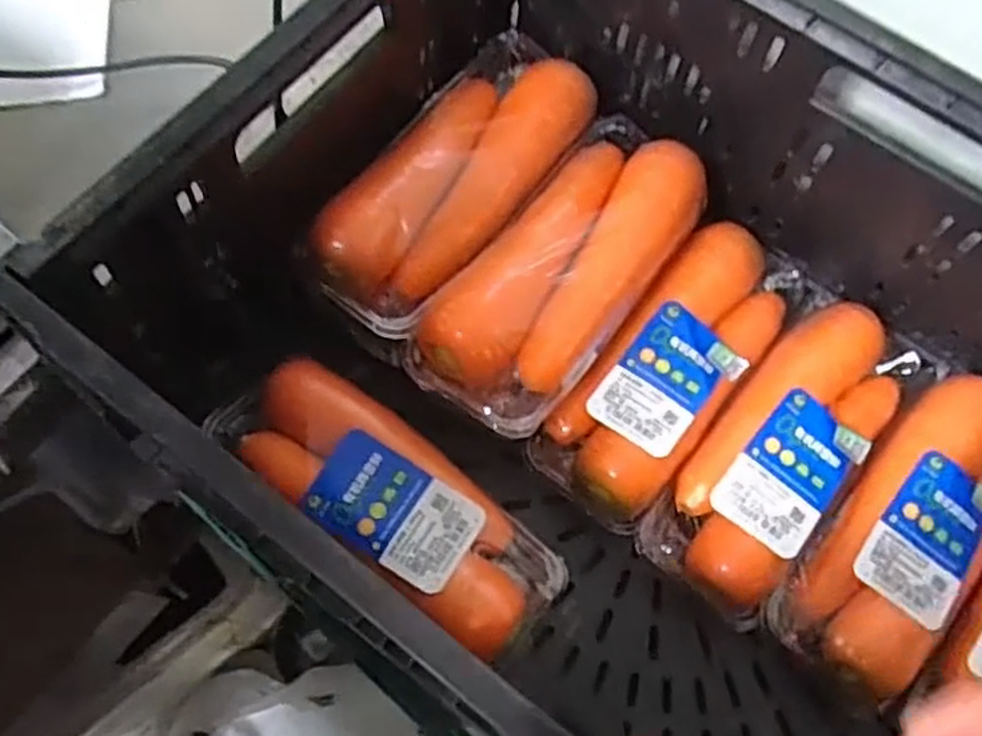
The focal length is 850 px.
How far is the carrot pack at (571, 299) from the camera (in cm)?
53.8
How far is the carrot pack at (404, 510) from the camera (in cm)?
52.5
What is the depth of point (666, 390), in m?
0.546
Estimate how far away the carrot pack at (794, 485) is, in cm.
55.4
